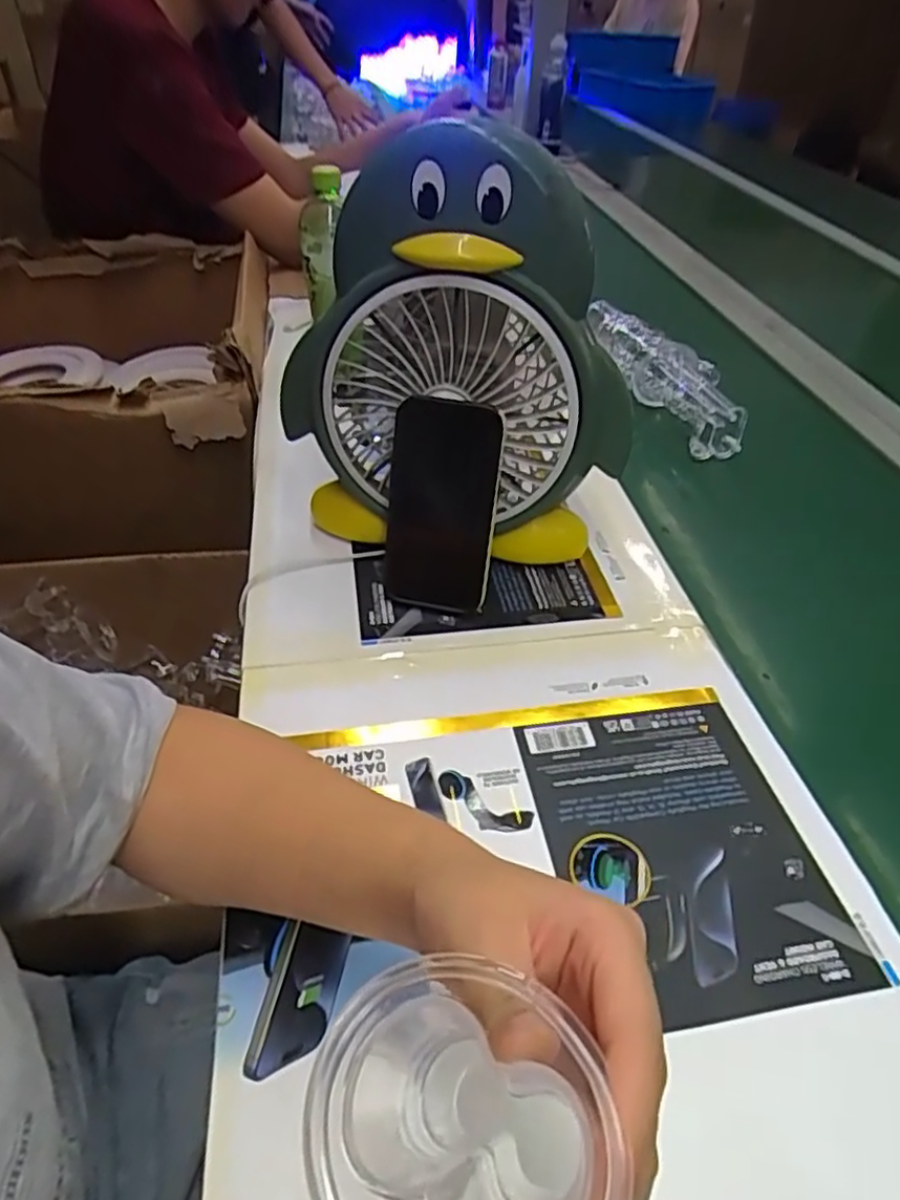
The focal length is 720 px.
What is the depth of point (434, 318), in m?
0.477
